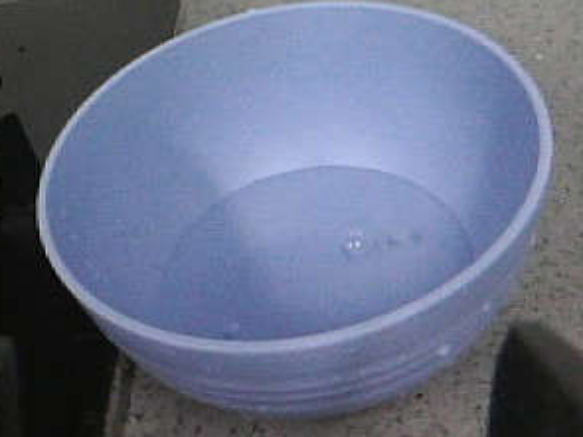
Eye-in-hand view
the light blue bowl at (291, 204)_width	14cm.
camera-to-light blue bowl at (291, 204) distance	35cm.
